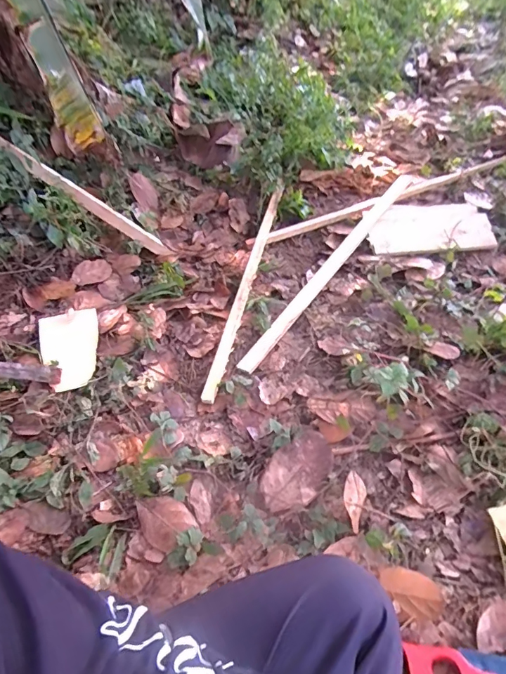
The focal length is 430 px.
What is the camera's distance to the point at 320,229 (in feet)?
4.044

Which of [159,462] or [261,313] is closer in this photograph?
[159,462]

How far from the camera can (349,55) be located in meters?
2.104

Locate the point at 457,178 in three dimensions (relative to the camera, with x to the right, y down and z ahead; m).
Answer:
(0.630, -0.489, 1.336)

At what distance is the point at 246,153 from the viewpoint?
1319 mm

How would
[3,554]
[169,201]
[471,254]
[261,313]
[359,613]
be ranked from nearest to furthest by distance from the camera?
1. [3,554]
2. [359,613]
3. [261,313]
4. [471,254]
5. [169,201]

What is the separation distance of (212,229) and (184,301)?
1.077ft

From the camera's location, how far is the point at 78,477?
0.725 metres

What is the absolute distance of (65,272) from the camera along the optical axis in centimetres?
106.8

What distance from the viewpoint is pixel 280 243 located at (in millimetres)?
1201

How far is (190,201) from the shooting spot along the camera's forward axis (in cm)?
129.2

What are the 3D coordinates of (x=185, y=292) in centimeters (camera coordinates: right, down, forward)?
(-16.2, -10.7, 103.7)

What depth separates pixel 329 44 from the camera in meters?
2.202

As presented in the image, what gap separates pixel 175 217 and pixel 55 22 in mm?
518

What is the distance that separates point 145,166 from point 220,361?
0.767 metres

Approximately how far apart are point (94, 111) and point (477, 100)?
1528mm

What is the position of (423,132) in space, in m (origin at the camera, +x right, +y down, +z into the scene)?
(0.637, -0.766, 1.619)

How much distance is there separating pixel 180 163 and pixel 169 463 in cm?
105.2

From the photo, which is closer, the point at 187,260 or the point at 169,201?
the point at 187,260

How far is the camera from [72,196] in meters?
1.064

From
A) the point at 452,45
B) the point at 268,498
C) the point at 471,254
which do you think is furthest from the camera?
the point at 452,45

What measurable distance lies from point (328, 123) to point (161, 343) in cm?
84.9

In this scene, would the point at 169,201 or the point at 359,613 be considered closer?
the point at 359,613
